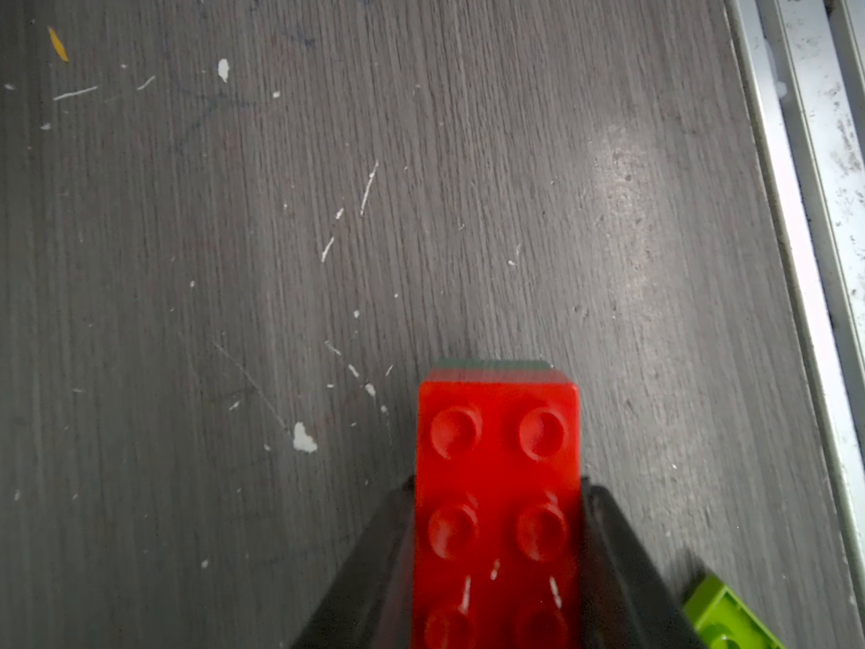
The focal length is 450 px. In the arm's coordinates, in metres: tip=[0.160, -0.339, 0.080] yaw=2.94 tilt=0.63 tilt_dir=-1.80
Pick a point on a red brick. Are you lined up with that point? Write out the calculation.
Red brick: at (494, 431)
Going straight down, the gripper lands at: (488, 516)
Offset right in the picture: about 0.001 m
Offset up in the picture: about 0.021 m
Picture right, in the arm's axes = (cos(yaw), sin(yaw)) = (cos(2.94), sin(2.94)) = (-0.980, 0.200)
Picture up, in the arm's axes = (-sin(yaw), cos(yaw)) = (-0.200, -0.980)
Move = offset right * picture right + offset up * picture up = 0.001 * (-0.980, 0.200) + 0.021 * (-0.200, -0.980) = (-0.005, -0.020) m
Goal = tip + move = (0.160, -0.339) + (-0.005, -0.020) = (0.155, -0.359) m
Length of the move = sqrt((-0.005)^2 + (-0.020)^2) = 0.021 m
Lined up (within 0.02 m)? 0.021 >= 0.02, so no
